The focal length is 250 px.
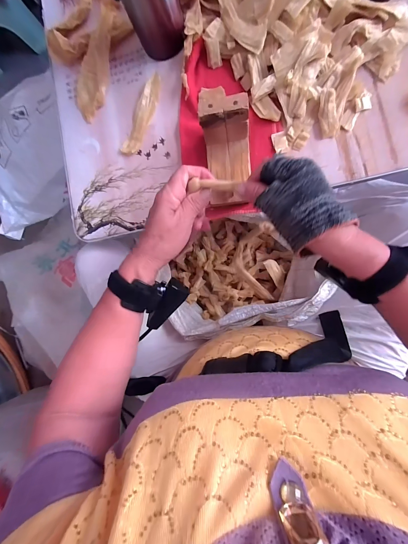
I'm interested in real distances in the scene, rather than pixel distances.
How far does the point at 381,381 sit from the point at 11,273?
2.984ft

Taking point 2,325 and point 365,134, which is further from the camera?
point 2,325

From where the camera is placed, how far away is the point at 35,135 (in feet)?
2.055

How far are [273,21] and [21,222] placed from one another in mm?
796

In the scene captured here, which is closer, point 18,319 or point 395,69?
point 395,69

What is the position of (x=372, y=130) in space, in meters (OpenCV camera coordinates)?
(0.228, -0.192, 0.333)

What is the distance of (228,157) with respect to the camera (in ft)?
1.136

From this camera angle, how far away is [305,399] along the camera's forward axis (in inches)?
7.69

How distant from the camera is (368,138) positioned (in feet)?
1.094

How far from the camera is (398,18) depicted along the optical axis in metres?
0.320

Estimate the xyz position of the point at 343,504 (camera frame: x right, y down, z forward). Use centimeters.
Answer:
(7.5, 12.6, 13.3)

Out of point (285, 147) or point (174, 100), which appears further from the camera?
point (174, 100)

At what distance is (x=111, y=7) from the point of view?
374 millimetres

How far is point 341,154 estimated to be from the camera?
340 mm

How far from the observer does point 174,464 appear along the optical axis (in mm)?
163

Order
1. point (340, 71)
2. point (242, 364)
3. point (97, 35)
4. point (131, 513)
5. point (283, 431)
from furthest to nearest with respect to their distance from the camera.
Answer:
point (97, 35)
point (340, 71)
point (242, 364)
point (283, 431)
point (131, 513)

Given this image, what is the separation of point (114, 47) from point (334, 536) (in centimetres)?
60.0

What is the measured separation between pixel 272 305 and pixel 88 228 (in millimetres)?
329

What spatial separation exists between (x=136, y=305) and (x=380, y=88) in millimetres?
432

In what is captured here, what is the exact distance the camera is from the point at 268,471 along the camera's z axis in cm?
15.2

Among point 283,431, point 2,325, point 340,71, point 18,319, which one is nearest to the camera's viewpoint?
point 283,431

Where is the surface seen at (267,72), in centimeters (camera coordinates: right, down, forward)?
(9.0, -28.1, 34.6)

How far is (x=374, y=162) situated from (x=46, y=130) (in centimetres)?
74.1
